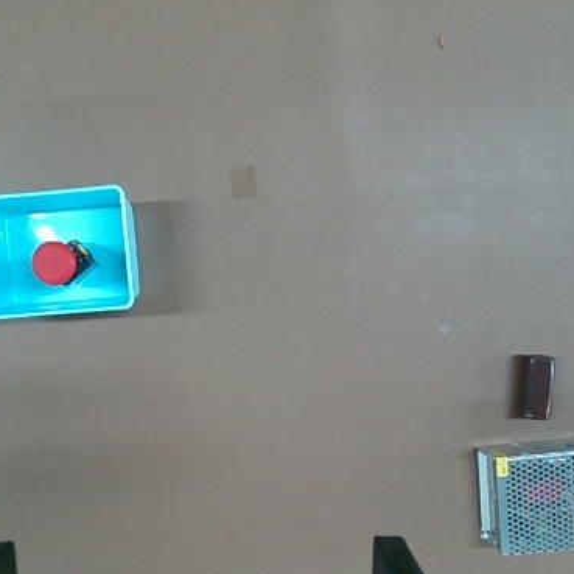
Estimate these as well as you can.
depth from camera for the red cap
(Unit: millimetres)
518
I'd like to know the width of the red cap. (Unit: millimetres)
39
